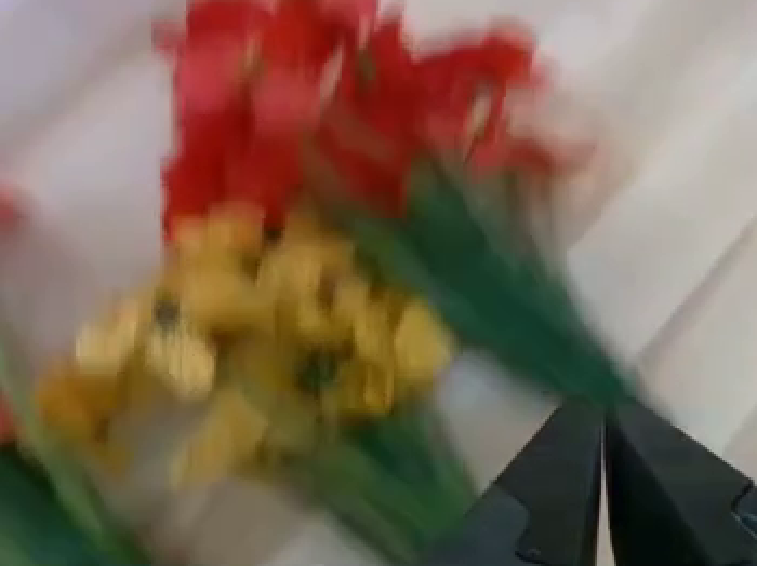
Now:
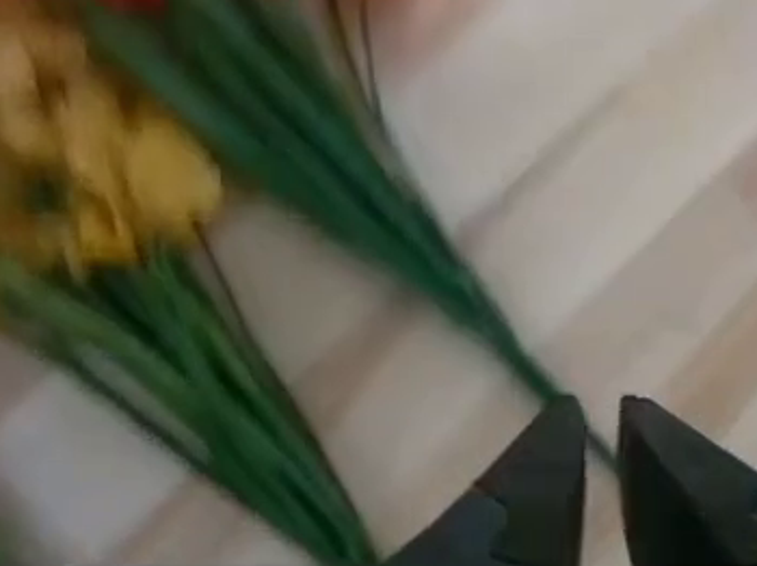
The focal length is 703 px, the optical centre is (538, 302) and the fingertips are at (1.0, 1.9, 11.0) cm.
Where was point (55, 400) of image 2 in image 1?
[316, 539]
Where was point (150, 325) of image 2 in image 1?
[396, 465]
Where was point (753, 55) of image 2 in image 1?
out of view
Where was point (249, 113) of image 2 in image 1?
[465, 284]
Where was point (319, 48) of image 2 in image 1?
[511, 226]
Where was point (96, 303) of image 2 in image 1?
[352, 449]
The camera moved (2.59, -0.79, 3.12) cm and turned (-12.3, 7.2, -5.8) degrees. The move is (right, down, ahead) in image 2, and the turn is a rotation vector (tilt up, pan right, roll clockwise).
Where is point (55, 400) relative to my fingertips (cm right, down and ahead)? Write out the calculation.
In image 1: (316, 539)
Lens distortion: small
With the camera's turn undone = (316, 539) rotated by (12.3, -7.2, 5.8) degrees = (211, 360)
Parallax in x = 211 − 55 = 156 px
Pixels from centre = 211 − 538 = -327 px
Depth = (focal length × move right − pixels from centre × move ahead) / parallax = (703 × 2.59 − (-327) × 3.12) / 156 = (1820.77 − (-1020.24)) / 156 = 2841.01 / 156 = 18.2 cm
Right of the camera ≈ -12.7 cm
Down from the camera ≈ 2.6 cm
From the fingertips = (right, down, depth) − fingertips = (-12.7, 2.6, 18.2) − (1.0, 1.9, 11.0) = (-13.7, 0.7, 7.2) cm
Is that point where the fingertips would close? no
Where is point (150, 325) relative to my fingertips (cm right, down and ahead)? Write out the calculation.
In image 1: (396, 465)
Lens distortion: small
With the camera's turn undone = (396, 465) rotated by (12.3, -7.2, 5.8) degrees = (297, 295)
Parallax in x = 297 − 150 = 147 px
Pixels from centre = 297 − 538 = -241 px
Depth = (focal length × move right − pixels from centre × move ahead) / parallax = (703 × 2.59 − (-241) × 3.12) / 147 = (1820.77 − (-751.92)) / 147 = 2572.69 / 147 = 17.5 cm
Right of the camera = (x − centre x) × depth / focal length = (150 − 538) × 17.5 / 703 = -9.7 cm
Down from the camera = (y − centre y) × depth / focal length = (325 − 302) × 17.5 / 703 = 0.6 cm
From the fingertips = (right, down, depth) − fingertips = (-9.7, 0.6, 17.5) − (1.0, 1.9, 11.0) = (-10.7, -1.3, 6.5) cm
Is that point where the fingertips would close? no
